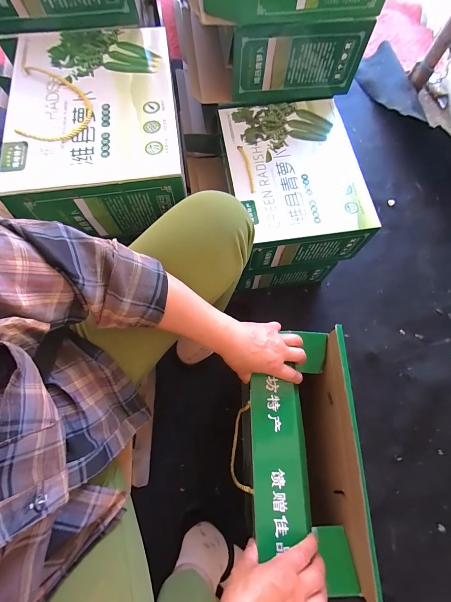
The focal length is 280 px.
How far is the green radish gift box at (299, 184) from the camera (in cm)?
62.6
